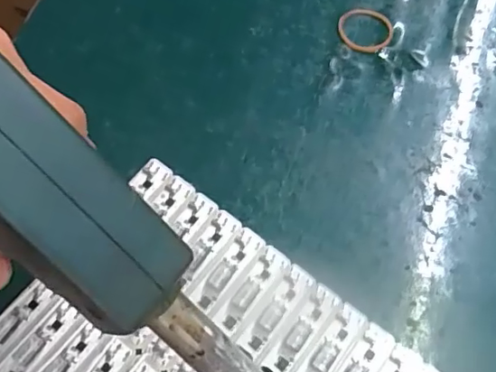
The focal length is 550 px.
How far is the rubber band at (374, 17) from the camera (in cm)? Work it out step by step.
Opposite edges: (336, 30), (394, 30)
Actual size ≈ 3.4 cm
Size in pixels = 394 - 336 = 58 px
Distance from the camera = focal length × actual size / size in pixels = 550 × 3.4 / 58 = 32.2 cm
